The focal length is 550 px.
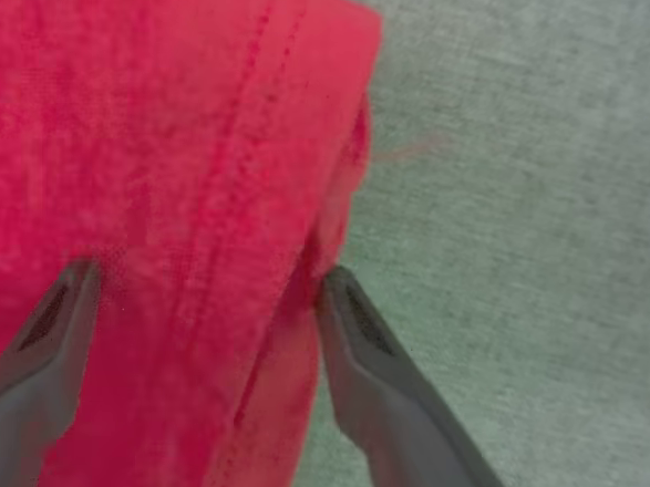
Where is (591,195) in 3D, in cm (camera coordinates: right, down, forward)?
(4.8, -0.9, 11.3)

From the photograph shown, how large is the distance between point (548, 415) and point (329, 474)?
4.5cm

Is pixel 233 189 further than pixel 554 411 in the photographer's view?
No

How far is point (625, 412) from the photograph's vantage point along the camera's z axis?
0.128m

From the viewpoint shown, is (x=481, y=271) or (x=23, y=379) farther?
(x=481, y=271)

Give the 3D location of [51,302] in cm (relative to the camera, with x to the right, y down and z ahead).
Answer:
(-4.5, 1.1, 8.6)

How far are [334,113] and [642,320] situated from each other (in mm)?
75

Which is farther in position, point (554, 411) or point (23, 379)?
point (554, 411)

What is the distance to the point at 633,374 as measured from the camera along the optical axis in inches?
4.93

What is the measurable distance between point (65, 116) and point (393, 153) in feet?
0.199

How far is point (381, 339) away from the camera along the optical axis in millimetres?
91

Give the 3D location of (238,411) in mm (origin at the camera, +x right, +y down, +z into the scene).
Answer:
(-17, 32, 107)

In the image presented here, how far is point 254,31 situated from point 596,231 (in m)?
0.074

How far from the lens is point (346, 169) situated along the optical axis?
0.330 feet

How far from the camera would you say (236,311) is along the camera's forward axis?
98 millimetres

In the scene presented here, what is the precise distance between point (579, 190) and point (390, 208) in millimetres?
35

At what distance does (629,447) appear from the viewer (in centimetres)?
13.1

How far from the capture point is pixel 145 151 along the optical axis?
0.093 metres

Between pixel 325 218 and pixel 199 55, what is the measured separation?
0.120 feet

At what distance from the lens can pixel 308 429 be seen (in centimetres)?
11.8

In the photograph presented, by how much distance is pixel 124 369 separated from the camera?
0.102 m
